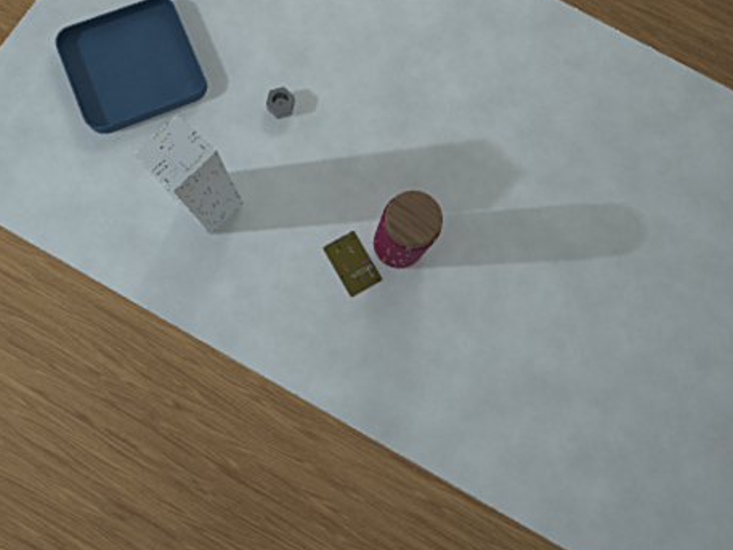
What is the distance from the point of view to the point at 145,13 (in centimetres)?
86.3

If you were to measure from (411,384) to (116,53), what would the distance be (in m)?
0.670

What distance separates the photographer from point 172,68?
852mm

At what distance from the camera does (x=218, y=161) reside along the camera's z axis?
2.134 feet

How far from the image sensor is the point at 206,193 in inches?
27.19

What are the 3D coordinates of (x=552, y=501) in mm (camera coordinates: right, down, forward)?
(257, 312, 795)

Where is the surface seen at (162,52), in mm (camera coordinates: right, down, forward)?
(-315, -345, 855)

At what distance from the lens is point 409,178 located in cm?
85.4

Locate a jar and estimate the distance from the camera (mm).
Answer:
(408, 228), 683 mm

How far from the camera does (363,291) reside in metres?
0.821

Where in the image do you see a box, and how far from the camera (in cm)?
(191,173), 62.0 cm

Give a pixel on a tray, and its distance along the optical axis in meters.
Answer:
[130,64], 0.848 meters

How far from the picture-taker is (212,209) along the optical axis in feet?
2.456

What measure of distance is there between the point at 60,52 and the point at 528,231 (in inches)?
29.70

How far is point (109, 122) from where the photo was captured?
0.831 metres

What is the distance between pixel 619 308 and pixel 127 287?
0.719 metres

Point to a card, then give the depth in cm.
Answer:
(352, 263), 82.6 cm

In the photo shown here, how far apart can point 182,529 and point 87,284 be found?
25.13 inches
